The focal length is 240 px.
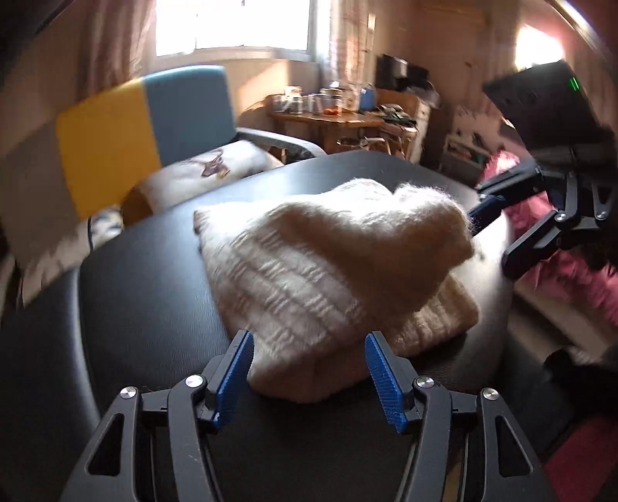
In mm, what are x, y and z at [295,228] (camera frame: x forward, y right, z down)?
(185, -9, -33)

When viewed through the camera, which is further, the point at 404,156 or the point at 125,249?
the point at 404,156

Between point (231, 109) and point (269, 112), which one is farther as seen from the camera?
point (269, 112)

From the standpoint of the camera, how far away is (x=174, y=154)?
2.500 ft

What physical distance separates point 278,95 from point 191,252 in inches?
52.45

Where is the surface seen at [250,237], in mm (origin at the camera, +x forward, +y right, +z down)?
(194, -48, -28)

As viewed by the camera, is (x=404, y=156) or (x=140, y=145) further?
(x=404, y=156)

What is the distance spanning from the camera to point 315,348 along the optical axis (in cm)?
15.4

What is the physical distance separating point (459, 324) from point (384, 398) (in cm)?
18.3

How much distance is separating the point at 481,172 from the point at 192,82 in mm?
2663

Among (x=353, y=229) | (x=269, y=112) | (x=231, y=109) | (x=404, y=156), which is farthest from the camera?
(x=404, y=156)

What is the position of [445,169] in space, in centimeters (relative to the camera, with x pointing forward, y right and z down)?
(219.3, 155.3, -114.9)

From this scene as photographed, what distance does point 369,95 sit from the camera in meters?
1.569

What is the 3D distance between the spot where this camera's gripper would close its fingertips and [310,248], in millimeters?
73

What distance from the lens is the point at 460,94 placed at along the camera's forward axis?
1727mm

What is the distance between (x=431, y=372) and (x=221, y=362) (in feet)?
0.678

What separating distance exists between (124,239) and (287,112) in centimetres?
124.3

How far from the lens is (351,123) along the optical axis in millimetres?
1065

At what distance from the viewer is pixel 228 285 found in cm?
19.5

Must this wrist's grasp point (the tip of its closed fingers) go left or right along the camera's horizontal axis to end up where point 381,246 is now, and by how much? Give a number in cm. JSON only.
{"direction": "right", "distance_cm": 4.9}

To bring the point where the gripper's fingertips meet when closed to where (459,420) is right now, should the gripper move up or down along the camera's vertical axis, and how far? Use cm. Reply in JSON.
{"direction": "down", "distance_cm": 1.8}

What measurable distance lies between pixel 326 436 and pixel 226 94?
3.891 ft

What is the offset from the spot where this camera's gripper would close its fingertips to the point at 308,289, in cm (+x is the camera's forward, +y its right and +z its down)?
(3.8, 0.1, -2.2)

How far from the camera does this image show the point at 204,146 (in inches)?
33.14

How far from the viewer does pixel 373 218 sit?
0.156 m

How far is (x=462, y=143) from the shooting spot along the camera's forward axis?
1.937 m

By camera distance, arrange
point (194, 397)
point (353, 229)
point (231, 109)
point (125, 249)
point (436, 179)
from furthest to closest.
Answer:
point (231, 109) > point (436, 179) > point (125, 249) > point (353, 229) > point (194, 397)
